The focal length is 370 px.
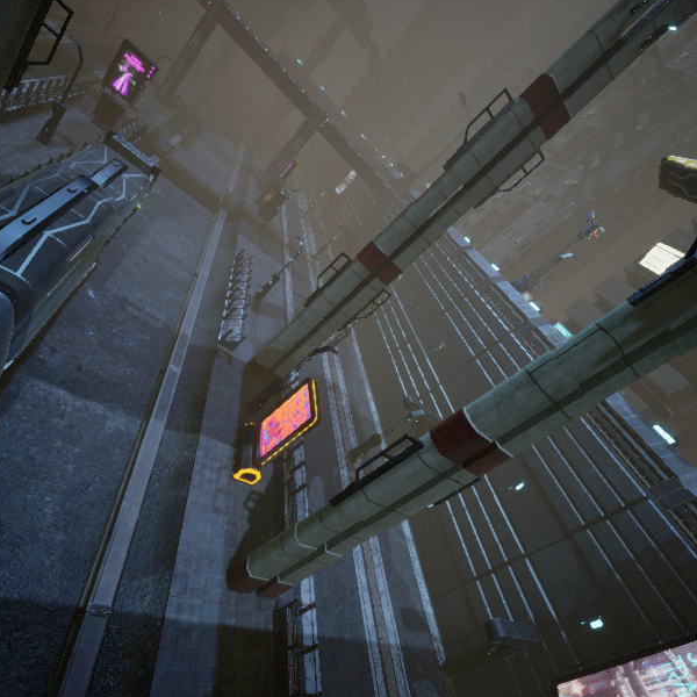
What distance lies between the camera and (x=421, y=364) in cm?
2977

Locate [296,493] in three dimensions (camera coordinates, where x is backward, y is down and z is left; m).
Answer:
(-17.35, 6.73, 2.42)

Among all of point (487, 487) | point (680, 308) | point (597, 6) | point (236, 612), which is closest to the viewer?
point (680, 308)

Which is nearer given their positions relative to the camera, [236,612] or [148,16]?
[236,612]

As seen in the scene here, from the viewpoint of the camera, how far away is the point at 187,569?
40.0 feet

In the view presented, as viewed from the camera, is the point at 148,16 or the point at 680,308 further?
the point at 148,16

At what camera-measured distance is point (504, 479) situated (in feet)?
68.5

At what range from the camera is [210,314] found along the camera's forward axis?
2348 cm

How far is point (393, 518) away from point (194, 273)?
21633 mm

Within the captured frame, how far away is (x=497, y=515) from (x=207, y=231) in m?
29.8

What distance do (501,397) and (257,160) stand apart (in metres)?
59.6

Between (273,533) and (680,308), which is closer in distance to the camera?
(680,308)

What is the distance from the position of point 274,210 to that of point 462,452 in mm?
34480

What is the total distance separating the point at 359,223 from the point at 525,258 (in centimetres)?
2316

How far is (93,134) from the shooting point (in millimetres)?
25624

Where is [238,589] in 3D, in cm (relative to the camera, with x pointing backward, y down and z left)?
(-1277, 826, 377)

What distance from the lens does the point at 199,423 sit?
16.6m

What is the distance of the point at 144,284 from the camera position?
21.3 m

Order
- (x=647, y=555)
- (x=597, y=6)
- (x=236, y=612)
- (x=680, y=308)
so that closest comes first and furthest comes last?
(x=680, y=308) → (x=236, y=612) → (x=647, y=555) → (x=597, y=6)

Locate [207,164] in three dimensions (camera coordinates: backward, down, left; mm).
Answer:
(-42502, -21237, 16286)

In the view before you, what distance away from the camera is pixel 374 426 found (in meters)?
28.8

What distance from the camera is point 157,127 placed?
35.4 metres

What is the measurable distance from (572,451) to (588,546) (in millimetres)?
4329
